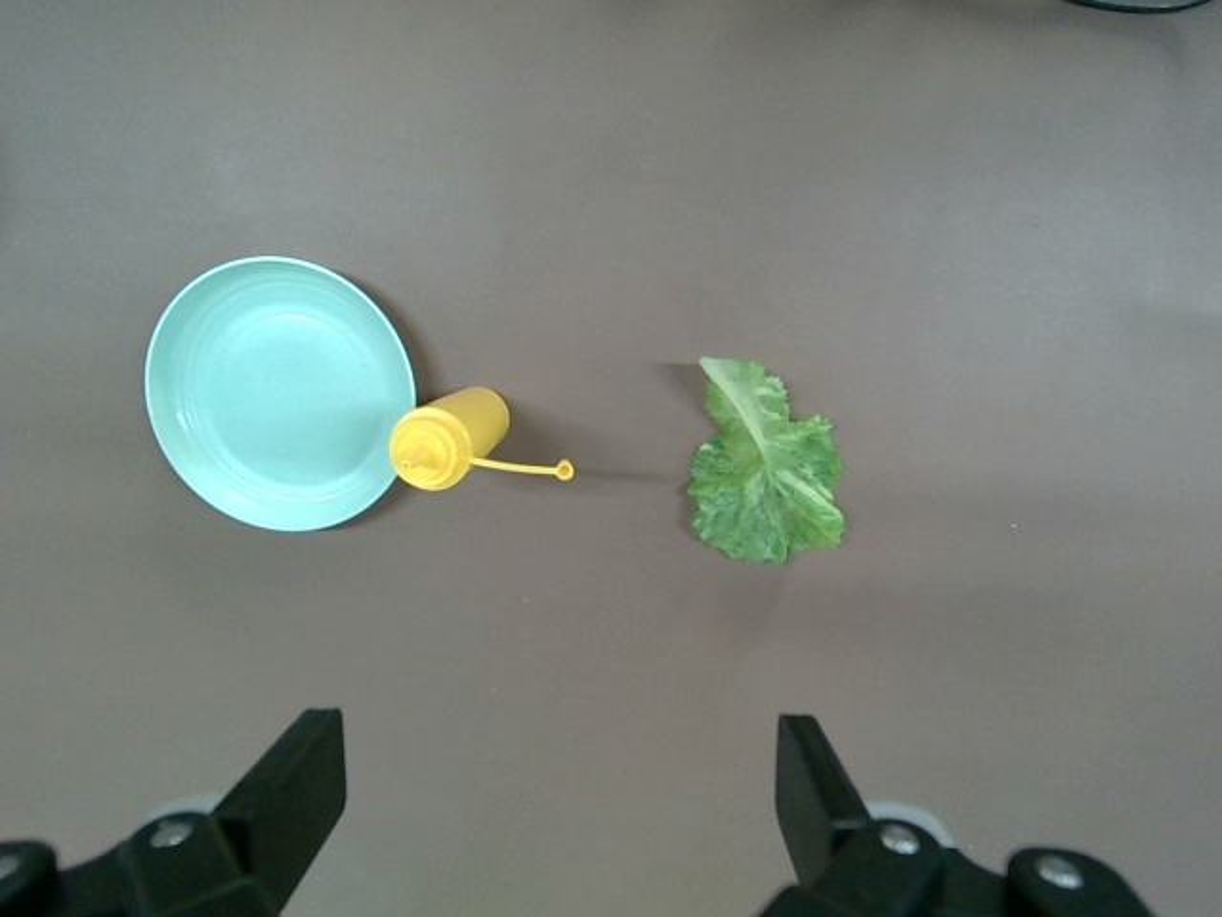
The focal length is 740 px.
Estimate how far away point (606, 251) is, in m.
0.53
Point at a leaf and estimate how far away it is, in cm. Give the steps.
Pixel: (766, 476)
Edges: (760, 560), (778, 379)
Apparent size = √((778 - 760)² + (560 - 379)²) = 182 px
Real size ≈ 13.7 cm
Depth = focal length · real size / apparent size = 740 · 13.7 / 182 = 55.7 cm
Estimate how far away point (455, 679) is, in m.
0.60
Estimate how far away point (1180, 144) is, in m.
0.50
